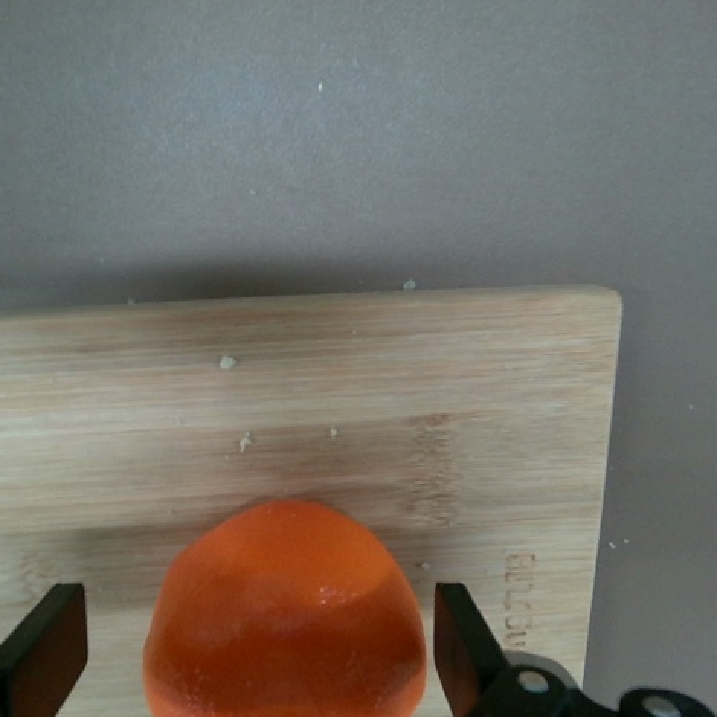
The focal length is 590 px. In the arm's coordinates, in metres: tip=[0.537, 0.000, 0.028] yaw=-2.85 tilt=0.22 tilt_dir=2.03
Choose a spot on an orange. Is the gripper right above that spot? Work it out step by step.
Orange: pixel (287, 617)
Going straight down, the gripper lands at: (262, 596)
Gap right in the picture ≈ 0.007 m
Gap up in the picture ≈ 0.016 m, ignoring height (the point only appears below the landing spot because of the viewpoint)
Picture right, in the arm's axes = (cos(yaw), sin(yaw)) = (cos(-2.85), sin(-2.85)) = (-0.958, -0.287)
Picture up, in the arm's axes = (-sin(yaw), cos(yaw)) = (0.287, -0.958)
Move = gap right × picture right + gap up × picture up = 0.007 × (-0.958, -0.287) + 0.016 × (0.287, -0.958) = (-0.002, -0.017) m
New position = tip + move = (0.537, 0.000) + (-0.002, -0.017) = (0.535, -0.017) m
Length of the move = √((-0.002)² + (-0.017)²) = 0.017 m
Lined up (within 0.02 m)? 0.017 < 0.02, so yes
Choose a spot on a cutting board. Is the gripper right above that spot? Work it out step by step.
Cutting board: pixel (263, 412)
Going straight down, the gripper lands at: (262, 596)
Gap right in the picture ≈ 0.001 m
Gap up in the picture ≈ 0.047 m
Picture right, in the arm's axes = (cos(yaw), sin(yaw)) = (cos(-2.85), sin(-2.85)) = (-0.958, -0.287)
Picture up, in the arm's axes = (-sin(yaw), cos(yaw)) = (0.287, -0.958)
Move = gap right × picture right + gap up × picture up = 0.001 × (-0.958, -0.287) + 0.047 × (0.287, -0.958) = (0.013, -0.045) m
New position = tip + move = (0.537, 0.000) + (0.013, -0.045) = (0.550, -0.045) m
Length of the move = √(0.013² + (-0.045)²) = 0.047 m
Lined up (within 0.02 m)? 0.047 ≥ 0.02, so no
